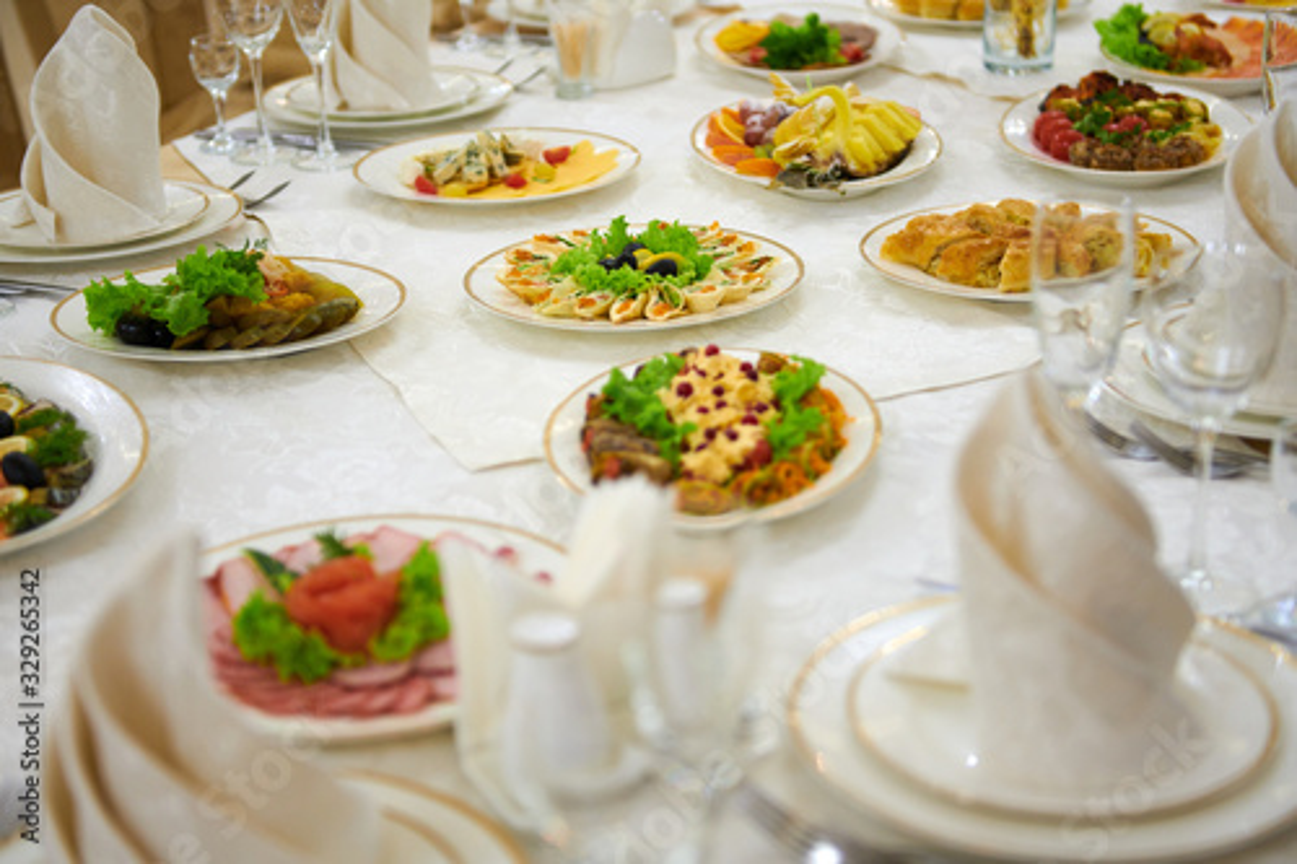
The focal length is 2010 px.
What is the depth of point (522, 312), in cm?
157.0
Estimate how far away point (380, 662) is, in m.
1.084
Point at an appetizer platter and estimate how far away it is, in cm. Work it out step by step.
Pixel: (346, 621)
Opposite edges: (208, 657), (561, 564)
Apparent size = √((561 − 208)² + (657 − 564)²) = 365 px
True size ≈ 19.8 cm
Depth = focal length × true size ÷ apparent size = 2010 × 19.8 ÷ 365 = 109.0 cm
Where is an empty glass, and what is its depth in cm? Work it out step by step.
Pixel: (216, 81)
Opposite edges: (211, 35), (221, 151)
Apparent size = √((221 − 211)² + (151 − 35)²) = 116 px
True size ≈ 11.7 cm
Depth = focal length × true size ÷ apparent size = 2010 × 11.7 ÷ 116 = 202.7 cm
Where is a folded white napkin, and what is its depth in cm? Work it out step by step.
Pixel: (1054, 608)
Opposite edges: (1018, 380), (1085, 790)
Apparent size = √((1085 − 1018)² + (790 − 380)²) = 415 px
True size ≈ 20.2 cm
Depth = focal length × true size ÷ apparent size = 2010 × 20.2 ÷ 415 = 97.8 cm
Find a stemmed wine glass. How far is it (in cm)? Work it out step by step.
Pixel: (1215, 374)
Opposite edges: (1202, 611), (1220, 242)
Apparent size = √((1220 − 1202)² + (611 − 242)²) = 369 px
True size ≈ 21.4 cm
Depth = focal length × true size ÷ apparent size = 2010 × 21.4 ÷ 369 = 116.6 cm
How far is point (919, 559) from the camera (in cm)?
122.2
